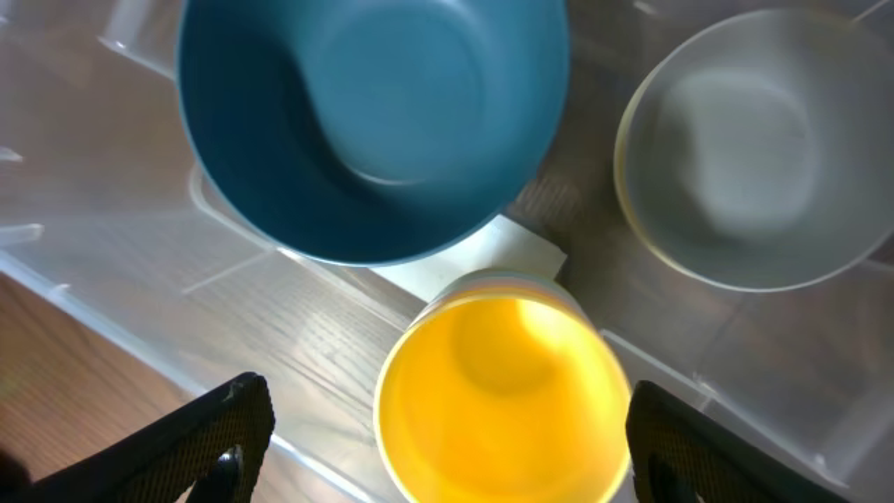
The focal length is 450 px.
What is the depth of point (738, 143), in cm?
23.9
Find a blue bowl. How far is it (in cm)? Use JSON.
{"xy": [370, 106], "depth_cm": 25.1}
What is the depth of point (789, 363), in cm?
26.8
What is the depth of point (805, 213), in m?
0.234
